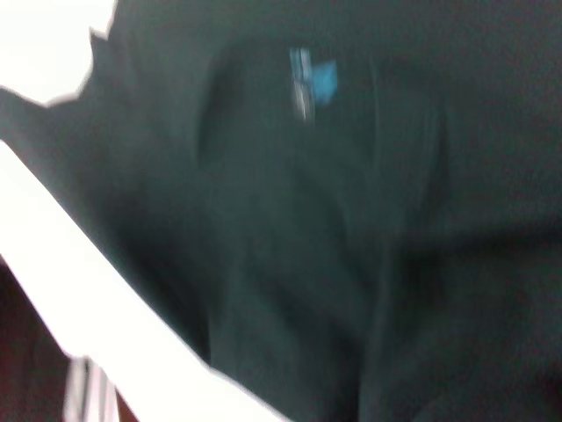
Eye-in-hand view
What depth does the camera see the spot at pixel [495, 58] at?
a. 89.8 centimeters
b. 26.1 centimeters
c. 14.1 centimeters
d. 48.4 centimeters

b. 26.1 centimeters

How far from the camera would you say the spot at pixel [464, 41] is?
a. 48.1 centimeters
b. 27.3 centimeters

b. 27.3 centimeters

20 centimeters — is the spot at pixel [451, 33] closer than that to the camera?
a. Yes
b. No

b. No

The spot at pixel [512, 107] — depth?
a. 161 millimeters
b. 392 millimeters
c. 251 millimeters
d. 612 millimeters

c. 251 millimeters

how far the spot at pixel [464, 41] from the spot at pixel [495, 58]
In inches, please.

0.8 inches

